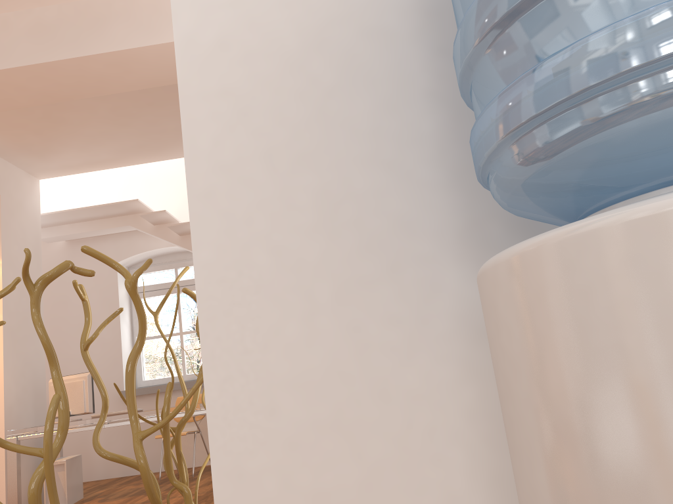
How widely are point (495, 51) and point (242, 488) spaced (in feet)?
1.96

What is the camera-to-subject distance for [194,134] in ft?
2.81

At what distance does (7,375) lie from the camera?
5416 millimetres

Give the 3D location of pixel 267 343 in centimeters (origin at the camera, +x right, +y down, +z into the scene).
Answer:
(-9, 12, 79)

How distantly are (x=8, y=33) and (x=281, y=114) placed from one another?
3725 millimetres

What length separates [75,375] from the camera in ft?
17.7

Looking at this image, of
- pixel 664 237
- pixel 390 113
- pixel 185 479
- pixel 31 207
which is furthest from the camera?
pixel 31 207

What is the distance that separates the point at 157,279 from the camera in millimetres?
9601

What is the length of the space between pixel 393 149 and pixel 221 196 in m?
0.25

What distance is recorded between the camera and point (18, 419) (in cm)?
549

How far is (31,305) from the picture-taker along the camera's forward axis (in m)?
0.92

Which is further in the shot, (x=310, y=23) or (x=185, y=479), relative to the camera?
(x=185, y=479)

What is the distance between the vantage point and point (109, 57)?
3.73 metres

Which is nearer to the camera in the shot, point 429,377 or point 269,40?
point 429,377

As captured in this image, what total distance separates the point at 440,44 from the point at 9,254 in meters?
5.92

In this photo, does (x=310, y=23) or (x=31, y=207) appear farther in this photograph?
(x=31, y=207)

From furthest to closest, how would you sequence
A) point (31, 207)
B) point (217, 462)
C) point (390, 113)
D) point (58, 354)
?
point (58, 354) > point (31, 207) > point (390, 113) > point (217, 462)

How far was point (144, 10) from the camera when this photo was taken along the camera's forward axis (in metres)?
3.71

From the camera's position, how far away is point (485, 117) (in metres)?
0.52

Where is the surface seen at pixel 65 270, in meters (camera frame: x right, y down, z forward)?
(-0.44, 0.03, 0.95)

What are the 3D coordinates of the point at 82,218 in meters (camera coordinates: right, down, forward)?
(-2.97, -0.39, 6.82)

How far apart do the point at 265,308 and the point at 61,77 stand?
374cm

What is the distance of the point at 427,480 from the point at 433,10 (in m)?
0.67
